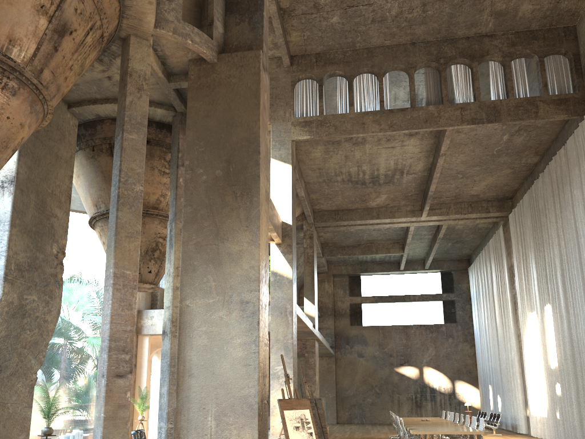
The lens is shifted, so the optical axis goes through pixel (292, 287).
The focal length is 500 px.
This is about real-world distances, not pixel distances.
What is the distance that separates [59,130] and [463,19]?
11.1 metres

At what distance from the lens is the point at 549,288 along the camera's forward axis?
16.1 metres

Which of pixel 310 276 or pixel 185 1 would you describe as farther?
pixel 310 276

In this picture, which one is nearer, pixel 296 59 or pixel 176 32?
pixel 176 32

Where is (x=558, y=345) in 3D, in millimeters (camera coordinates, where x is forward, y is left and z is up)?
(15631, -8280, -1808)

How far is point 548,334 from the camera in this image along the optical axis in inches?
647

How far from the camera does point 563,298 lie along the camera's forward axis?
15100mm

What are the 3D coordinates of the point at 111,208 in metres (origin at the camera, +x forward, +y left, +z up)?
(6.39, 2.30, 1.00)

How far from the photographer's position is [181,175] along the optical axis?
8312mm

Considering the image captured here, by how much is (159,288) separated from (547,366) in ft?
43.3

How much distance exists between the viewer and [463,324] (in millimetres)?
28928

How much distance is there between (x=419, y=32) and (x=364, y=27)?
159cm

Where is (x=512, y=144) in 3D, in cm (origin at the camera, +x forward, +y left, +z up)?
(1598, -699, 455)

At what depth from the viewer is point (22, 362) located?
751 centimetres

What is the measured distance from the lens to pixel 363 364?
96.1ft

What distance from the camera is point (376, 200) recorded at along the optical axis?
809 inches

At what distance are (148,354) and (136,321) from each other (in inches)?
39.8

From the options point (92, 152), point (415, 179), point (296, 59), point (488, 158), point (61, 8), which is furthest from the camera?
point (415, 179)

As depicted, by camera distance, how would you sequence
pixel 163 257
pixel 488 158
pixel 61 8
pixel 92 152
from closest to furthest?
pixel 61 8, pixel 92 152, pixel 163 257, pixel 488 158

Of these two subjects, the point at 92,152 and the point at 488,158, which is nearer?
the point at 92,152

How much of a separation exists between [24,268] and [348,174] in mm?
12873

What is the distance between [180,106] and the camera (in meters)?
8.37

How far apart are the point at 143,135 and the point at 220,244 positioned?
1750mm
